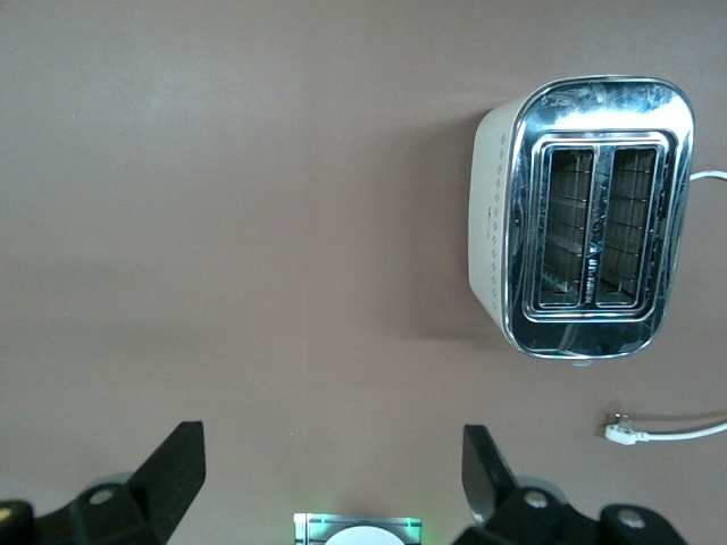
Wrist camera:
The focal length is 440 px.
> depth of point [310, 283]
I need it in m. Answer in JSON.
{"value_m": 0.583}
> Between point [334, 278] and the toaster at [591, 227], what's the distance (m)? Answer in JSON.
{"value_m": 0.313}
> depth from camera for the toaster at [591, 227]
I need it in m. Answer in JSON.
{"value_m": 0.387}
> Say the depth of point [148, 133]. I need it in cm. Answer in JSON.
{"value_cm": 54.0}
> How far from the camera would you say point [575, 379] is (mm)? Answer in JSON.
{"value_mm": 612}
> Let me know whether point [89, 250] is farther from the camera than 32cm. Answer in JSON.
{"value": true}
